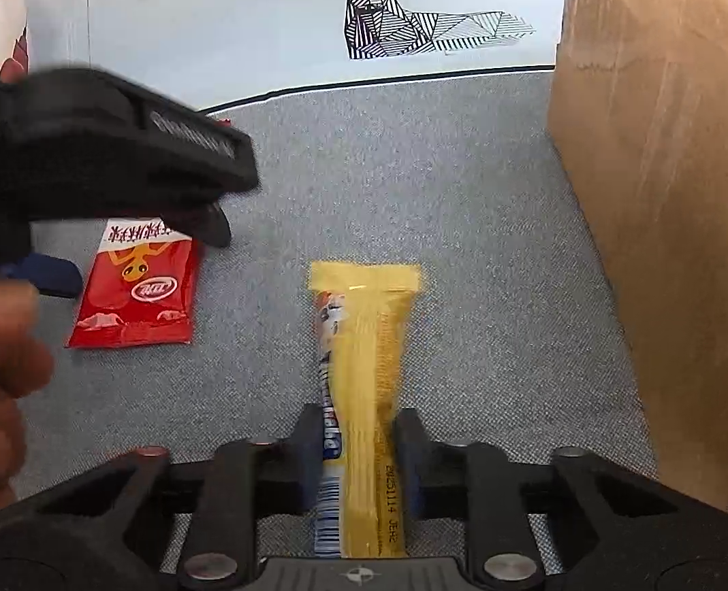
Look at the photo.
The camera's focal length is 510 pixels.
**depth from camera for the grey sofa seat at (x=435, y=198)**
~227 millimeters.

**Could you estimate how far the point at (x=69, y=396) is from the camera?**
~197 millimeters.

**Distance from camera: which is greater, the yellow snack stick at (x=367, y=361) or the point at (x=454, y=351)?**
The point at (x=454, y=351).

**distance from camera to the cardboard box at (x=707, y=150)?**
~102 millimeters.

**If you measured from the camera, would the point at (x=554, y=281) or the point at (x=28, y=105) be closer?**
The point at (x=28, y=105).

**Range to the point at (x=448, y=117)?**
~256 millimeters.

**Estimate how far from the lens the point at (x=645, y=385) is.**
~158 millimeters.

